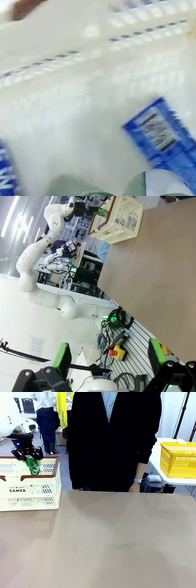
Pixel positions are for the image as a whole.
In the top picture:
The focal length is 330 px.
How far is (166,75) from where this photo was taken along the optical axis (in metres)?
0.356

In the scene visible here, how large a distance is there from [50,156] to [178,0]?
0.213 m

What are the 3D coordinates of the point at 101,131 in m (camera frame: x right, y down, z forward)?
(0.004, 0.035, 0.356)

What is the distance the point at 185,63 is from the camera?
35.6 cm

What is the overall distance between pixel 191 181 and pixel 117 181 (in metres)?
0.085

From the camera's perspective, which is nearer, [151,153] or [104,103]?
[151,153]

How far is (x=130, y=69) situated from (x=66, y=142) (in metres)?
0.104

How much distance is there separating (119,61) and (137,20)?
96 mm

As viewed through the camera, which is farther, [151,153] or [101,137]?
[101,137]

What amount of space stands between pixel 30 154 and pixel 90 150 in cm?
6.7

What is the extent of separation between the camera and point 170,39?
1.166 ft

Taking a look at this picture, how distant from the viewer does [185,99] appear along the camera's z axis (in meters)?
0.352

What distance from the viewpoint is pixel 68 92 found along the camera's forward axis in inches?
14.24

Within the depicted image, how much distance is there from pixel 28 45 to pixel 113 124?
0.146 meters

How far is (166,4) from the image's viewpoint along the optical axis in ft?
0.794

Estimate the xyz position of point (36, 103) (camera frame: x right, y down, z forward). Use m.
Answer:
(-0.068, 0.005, 0.363)

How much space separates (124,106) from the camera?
356 mm

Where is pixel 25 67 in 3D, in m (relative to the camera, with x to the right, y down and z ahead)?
(-0.069, -0.029, 0.308)

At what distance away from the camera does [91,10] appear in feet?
0.705

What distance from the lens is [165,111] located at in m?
0.312

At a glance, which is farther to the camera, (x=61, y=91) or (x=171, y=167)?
(x=61, y=91)
